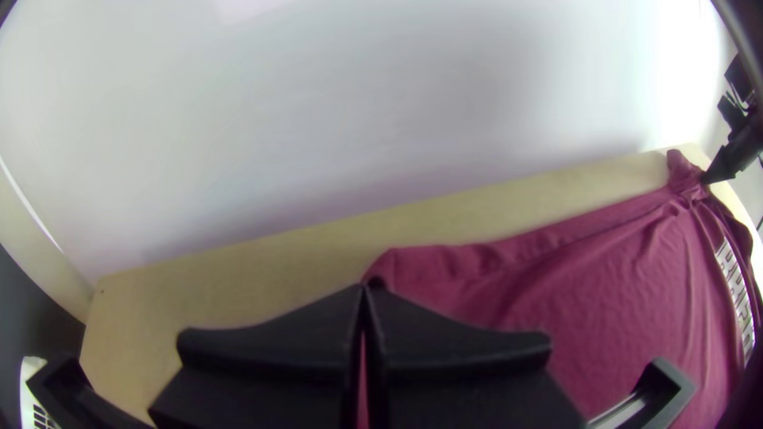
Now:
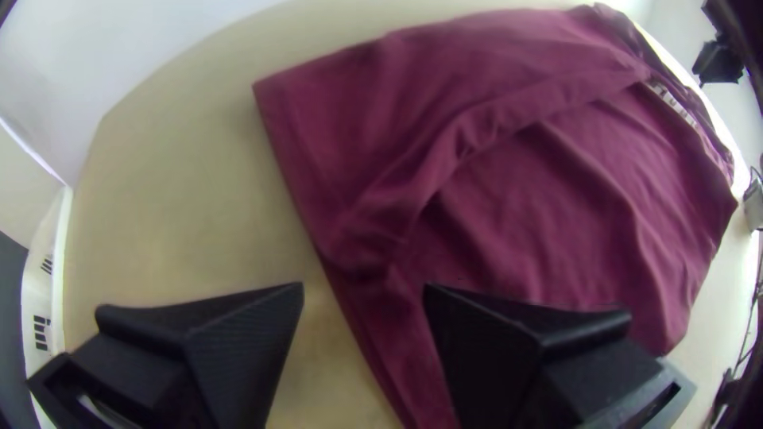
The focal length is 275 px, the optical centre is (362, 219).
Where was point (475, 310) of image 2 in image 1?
on the gripper
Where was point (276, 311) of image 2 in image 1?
on the gripper
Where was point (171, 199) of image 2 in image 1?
out of view
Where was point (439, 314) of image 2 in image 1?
on the gripper
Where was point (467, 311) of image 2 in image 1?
on the gripper
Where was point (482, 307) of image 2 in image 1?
on the gripper
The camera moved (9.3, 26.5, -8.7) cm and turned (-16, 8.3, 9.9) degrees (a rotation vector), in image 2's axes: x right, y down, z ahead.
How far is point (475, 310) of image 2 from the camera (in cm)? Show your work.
Match in image 1: it moves with the camera, so can't triangulate
Depth by eye ≈ 6.7 cm
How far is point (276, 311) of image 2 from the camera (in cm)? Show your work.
Match in image 1: it moves with the camera, so can't triangulate
Depth by eye ≈ 8.2 cm
